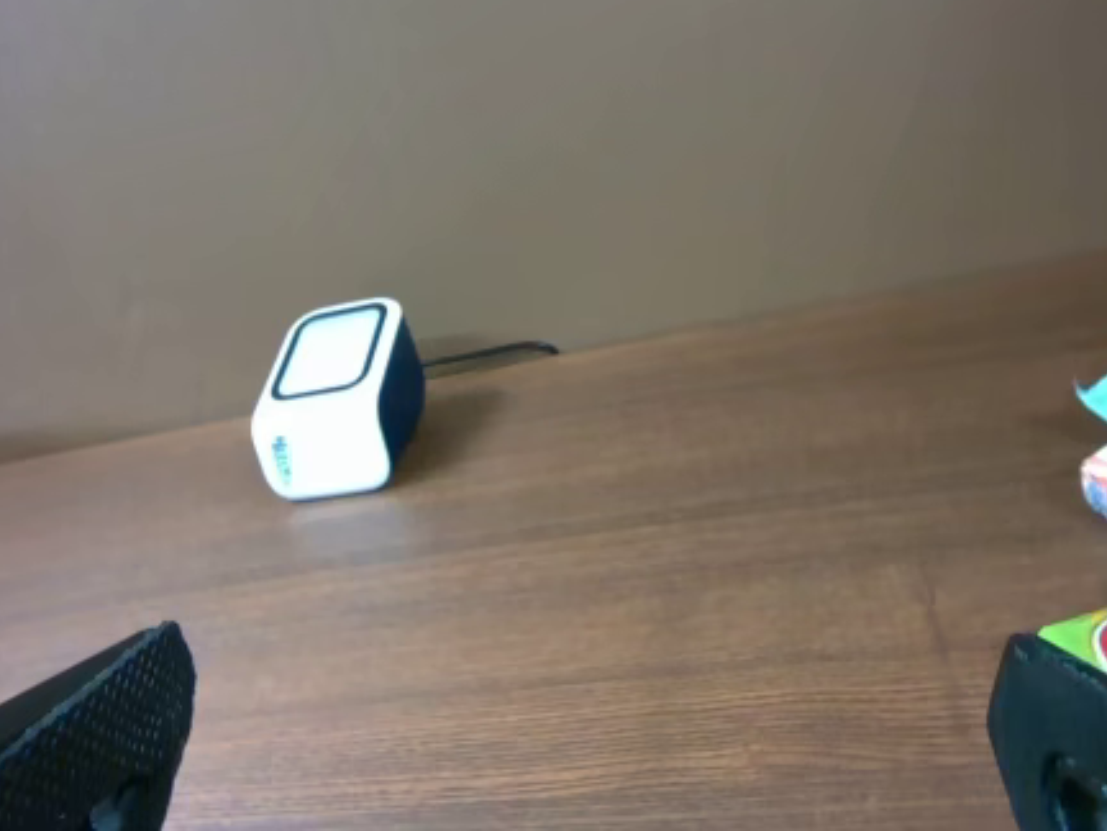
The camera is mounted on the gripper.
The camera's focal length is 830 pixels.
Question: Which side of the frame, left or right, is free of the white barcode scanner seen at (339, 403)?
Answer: Right

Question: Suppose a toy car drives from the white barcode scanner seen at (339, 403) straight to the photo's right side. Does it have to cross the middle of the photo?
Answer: Yes

